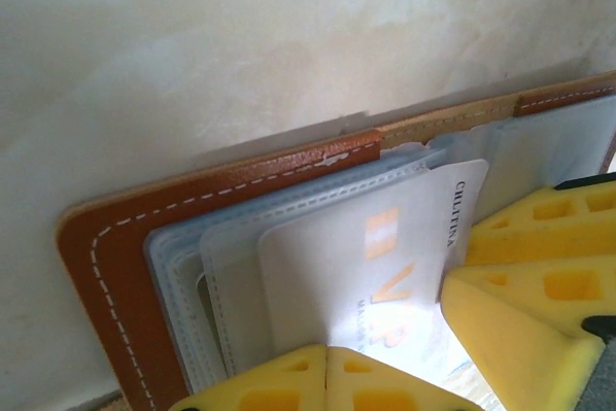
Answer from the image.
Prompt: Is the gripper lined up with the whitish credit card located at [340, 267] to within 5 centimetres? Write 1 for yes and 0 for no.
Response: 1

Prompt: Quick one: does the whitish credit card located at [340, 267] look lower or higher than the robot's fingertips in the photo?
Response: higher

